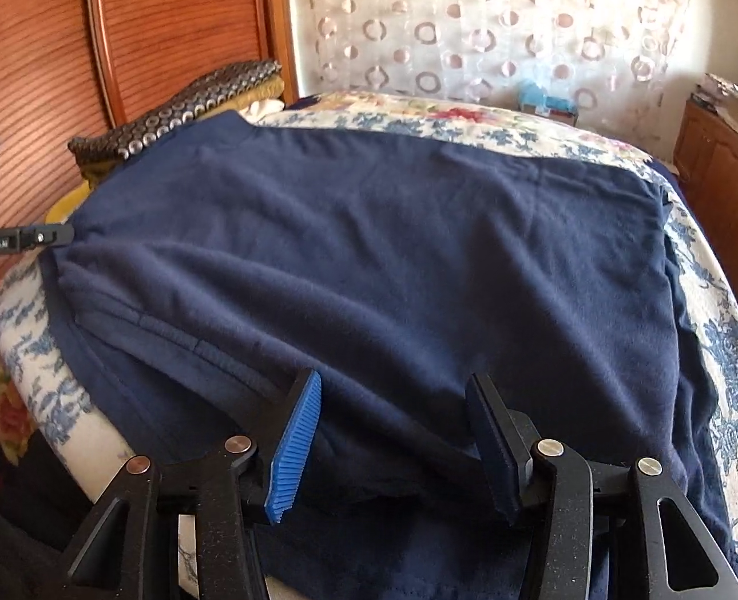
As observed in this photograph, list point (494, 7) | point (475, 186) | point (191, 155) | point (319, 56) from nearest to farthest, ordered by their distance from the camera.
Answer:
point (475, 186) → point (191, 155) → point (494, 7) → point (319, 56)

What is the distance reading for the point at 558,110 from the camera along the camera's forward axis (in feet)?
4.708

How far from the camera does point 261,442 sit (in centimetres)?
8.1

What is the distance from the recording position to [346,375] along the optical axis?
0.468ft

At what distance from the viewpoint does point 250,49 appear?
1.018 meters

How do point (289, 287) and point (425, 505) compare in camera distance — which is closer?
point (425, 505)

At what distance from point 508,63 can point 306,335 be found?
206.0 centimetres

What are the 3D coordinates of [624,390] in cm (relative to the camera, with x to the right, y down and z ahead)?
(9.9, 3.7, 10.8)

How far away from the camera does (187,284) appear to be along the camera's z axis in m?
0.181

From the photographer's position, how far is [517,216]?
0.649ft

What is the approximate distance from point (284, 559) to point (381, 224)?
19.0 cm

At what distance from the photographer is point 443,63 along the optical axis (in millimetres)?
1667

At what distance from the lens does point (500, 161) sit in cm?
27.3

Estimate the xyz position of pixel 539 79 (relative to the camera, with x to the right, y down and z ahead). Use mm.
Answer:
(929, -1222, 1512)

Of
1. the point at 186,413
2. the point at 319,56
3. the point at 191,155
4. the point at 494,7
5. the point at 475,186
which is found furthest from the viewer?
the point at 319,56

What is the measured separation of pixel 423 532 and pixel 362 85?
2.345m

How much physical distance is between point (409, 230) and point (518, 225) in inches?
2.64

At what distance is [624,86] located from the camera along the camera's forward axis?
1.267m

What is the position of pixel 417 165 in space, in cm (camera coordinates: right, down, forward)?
(4.0, -11.3, 27.9)

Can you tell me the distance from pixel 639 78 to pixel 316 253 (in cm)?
211.2

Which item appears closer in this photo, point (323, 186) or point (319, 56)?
point (323, 186)

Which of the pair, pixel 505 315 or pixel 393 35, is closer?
pixel 505 315

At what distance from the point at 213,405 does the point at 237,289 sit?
0.064 meters
